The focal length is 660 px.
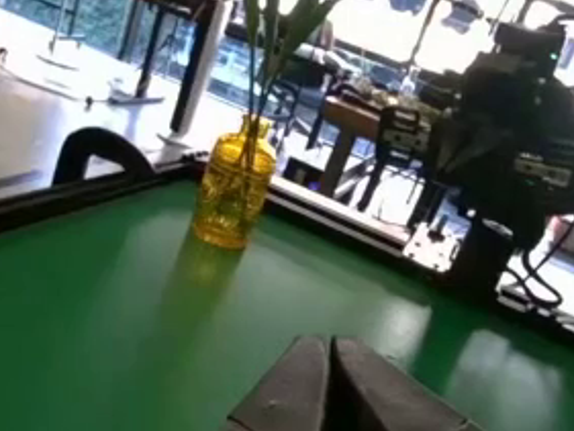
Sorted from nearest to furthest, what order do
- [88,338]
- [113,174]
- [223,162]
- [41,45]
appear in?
[88,338]
[223,162]
[113,174]
[41,45]

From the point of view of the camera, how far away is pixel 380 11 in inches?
178.47

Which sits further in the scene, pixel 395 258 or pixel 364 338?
pixel 395 258

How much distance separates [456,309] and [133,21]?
446.7 cm

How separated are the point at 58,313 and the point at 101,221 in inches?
7.04

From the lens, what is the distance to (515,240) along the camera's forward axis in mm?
723

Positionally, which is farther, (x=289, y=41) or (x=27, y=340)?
(x=289, y=41)

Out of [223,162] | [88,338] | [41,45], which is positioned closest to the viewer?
[88,338]

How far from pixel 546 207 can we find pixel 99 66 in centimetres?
448.0

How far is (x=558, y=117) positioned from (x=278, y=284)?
313 mm

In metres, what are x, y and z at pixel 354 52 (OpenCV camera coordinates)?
(0.459, -1.118, 4.641)

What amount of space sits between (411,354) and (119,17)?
4669 mm

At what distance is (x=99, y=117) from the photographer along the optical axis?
159.13 inches

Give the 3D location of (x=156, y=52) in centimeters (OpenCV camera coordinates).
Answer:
(-91.0, -112.7, 463.0)

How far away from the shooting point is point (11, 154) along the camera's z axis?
10.099 ft

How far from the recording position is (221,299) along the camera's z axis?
0.536 meters

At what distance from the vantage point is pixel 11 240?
19.94 inches

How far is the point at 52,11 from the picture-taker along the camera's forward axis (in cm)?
479.5

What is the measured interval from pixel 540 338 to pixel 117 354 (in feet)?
1.594

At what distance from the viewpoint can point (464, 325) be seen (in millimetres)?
668

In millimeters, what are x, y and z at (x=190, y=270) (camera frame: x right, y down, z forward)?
(-83, 48, 567)

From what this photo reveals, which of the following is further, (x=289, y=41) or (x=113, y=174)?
(x=113, y=174)

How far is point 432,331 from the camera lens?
62.7 cm
